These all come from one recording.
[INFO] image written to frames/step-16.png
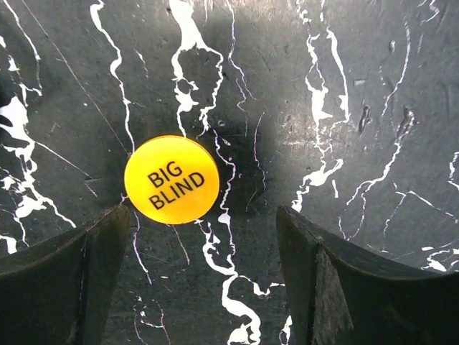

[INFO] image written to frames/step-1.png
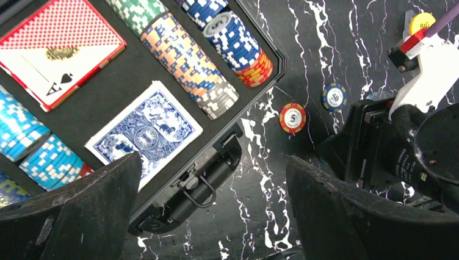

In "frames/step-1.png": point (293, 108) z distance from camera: 358 millimetres
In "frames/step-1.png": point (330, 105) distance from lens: 375 millimetres
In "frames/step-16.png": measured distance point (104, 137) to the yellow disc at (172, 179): 41 millimetres
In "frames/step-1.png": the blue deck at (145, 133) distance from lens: 244 millimetres
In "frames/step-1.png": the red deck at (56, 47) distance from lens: 215 millimetres
